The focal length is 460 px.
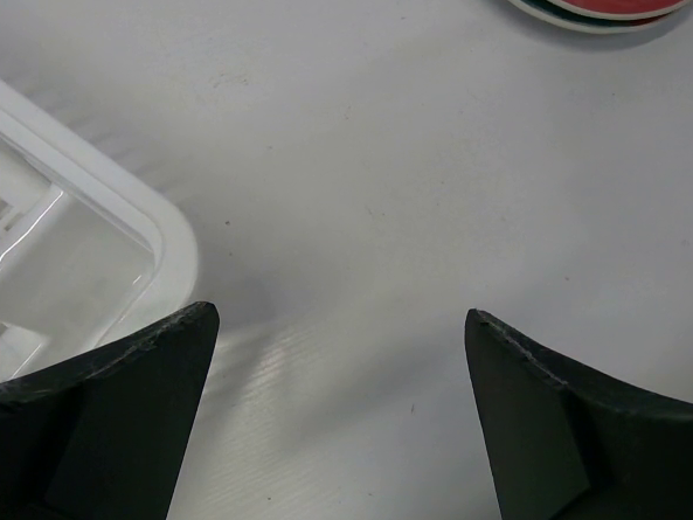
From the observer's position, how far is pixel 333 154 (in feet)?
1.110

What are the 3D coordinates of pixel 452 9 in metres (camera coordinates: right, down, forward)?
(0.087, -0.205, 0.375)

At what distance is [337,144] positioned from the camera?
34.1 cm

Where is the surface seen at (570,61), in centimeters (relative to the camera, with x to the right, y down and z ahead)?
(18.3, -16.2, 36.9)

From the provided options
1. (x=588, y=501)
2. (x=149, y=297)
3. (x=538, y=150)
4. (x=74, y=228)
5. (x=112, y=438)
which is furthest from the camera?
(x=538, y=150)

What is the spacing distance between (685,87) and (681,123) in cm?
3.4

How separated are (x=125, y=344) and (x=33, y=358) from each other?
0.217 metres

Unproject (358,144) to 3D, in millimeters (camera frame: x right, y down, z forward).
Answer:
(9, -86, 342)

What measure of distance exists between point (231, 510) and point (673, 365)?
31.3 centimetres

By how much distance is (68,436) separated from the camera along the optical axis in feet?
0.250

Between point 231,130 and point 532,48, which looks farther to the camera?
point 532,48

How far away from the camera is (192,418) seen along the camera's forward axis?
13.3 centimetres

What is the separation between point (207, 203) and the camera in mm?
324

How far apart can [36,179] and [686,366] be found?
0.468m

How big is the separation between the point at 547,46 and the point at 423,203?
0.581 feet

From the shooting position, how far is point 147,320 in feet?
0.538

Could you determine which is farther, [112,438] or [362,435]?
[362,435]

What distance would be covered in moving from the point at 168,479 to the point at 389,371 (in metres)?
0.202

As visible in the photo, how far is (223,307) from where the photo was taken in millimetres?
308

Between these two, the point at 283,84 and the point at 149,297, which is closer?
the point at 149,297

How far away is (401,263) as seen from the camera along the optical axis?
12.65 inches

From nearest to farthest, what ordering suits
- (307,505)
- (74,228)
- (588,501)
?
(588,501) < (74,228) < (307,505)

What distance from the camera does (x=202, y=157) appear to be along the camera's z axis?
0.332 metres
